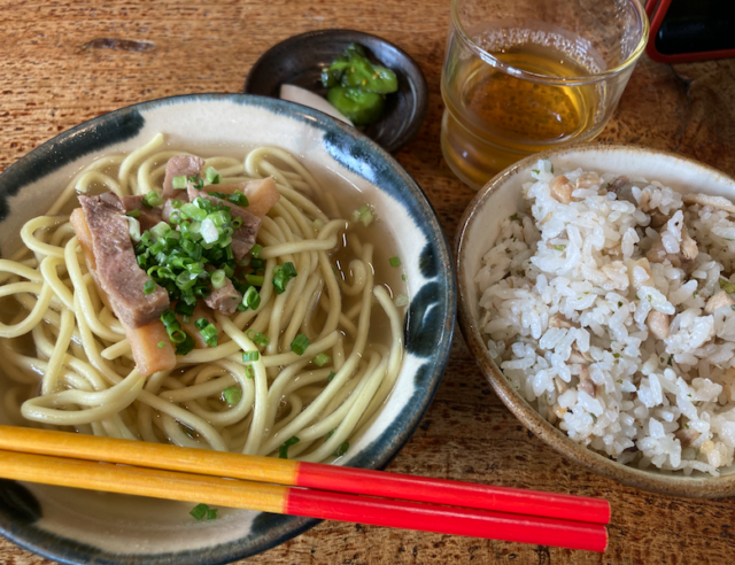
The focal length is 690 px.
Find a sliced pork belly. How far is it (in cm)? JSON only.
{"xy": [120, 263], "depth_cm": 24.3}
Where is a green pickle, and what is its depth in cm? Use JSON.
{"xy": [358, 85], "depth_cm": 34.0}
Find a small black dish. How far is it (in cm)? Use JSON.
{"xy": [320, 55], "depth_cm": 36.1}
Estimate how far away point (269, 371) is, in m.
0.259
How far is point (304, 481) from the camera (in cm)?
21.2
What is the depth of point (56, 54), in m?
0.364
